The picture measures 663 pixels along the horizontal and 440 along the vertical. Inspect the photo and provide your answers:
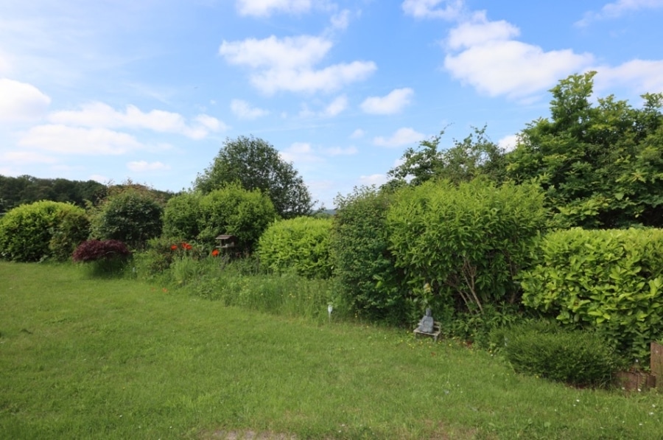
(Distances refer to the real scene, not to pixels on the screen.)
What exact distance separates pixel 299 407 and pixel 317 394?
0.96 ft

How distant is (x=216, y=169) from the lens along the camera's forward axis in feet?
46.4

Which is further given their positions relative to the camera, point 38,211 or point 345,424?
point 38,211

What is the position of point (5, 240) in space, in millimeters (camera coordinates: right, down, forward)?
(-11158, 706, 12828)

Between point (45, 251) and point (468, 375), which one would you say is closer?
point (468, 375)

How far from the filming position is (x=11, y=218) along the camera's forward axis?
12.9 m

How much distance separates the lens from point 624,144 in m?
6.42

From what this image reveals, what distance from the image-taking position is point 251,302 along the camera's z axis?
22.0ft

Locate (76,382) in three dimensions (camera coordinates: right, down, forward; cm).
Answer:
(-252, 161, 371)

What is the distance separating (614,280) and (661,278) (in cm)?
37

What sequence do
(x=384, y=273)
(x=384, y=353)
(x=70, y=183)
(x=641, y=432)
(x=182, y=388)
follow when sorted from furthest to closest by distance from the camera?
(x=70, y=183) > (x=384, y=273) > (x=384, y=353) > (x=182, y=388) > (x=641, y=432)

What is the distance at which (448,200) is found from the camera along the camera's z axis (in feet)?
16.7

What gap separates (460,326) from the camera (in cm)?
505

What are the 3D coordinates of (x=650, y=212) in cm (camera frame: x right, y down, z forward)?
(511, -12, 602)

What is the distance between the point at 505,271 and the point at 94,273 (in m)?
9.73

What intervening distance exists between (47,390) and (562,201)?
25.0 ft

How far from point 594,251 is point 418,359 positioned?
7.38 ft

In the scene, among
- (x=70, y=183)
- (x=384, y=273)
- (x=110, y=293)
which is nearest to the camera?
(x=384, y=273)

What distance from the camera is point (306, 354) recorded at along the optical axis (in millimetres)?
4496

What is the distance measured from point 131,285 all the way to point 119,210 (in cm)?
348

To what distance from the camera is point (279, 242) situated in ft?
27.3

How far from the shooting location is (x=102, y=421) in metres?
3.00

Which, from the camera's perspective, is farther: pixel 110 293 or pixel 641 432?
pixel 110 293
